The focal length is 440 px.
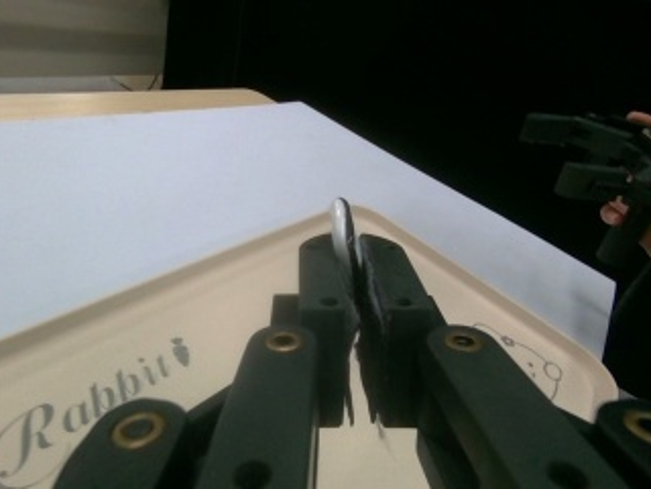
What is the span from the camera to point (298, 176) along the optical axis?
1.536 feet

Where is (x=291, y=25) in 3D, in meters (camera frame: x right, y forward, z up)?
(-0.098, 1.262, 0.629)

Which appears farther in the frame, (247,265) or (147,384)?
(247,265)

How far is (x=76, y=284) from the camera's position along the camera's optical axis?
251 millimetres

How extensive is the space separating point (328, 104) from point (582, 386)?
3.489 ft

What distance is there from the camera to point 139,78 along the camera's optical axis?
5.394 ft

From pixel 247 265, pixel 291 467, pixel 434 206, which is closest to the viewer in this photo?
pixel 291 467

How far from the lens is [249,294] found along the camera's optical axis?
29.4 centimetres

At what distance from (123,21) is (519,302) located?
1.596 meters

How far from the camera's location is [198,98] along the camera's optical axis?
61.0 cm

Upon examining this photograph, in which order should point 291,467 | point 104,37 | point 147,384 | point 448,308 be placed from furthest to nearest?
point 104,37 > point 448,308 > point 147,384 > point 291,467

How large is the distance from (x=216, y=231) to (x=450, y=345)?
0.944 ft

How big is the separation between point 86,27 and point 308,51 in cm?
75.1

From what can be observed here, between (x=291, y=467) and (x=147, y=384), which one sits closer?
(x=291, y=467)

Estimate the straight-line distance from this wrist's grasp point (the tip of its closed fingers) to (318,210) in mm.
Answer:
310

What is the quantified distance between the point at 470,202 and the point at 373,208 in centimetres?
17.8

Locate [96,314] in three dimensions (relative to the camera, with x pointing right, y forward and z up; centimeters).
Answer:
(-12.4, 23.2, -3.8)

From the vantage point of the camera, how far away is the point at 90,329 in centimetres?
22.7

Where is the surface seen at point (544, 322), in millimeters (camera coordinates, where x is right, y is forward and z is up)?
(181, 374, -65)

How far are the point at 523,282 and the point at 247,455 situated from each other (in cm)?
44.9

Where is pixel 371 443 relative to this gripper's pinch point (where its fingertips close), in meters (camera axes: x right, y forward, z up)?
(0.020, 0.121, -0.098)

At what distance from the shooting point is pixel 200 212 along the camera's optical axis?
352 millimetres

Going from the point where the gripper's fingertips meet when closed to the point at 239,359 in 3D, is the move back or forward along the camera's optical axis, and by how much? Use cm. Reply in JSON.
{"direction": "forward", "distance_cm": 13.3}

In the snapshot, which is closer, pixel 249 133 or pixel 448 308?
pixel 448 308

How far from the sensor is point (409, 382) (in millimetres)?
81

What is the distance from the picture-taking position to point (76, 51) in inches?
55.08

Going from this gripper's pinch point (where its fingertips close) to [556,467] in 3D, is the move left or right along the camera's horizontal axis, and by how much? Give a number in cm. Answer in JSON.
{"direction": "right", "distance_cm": 2.1}
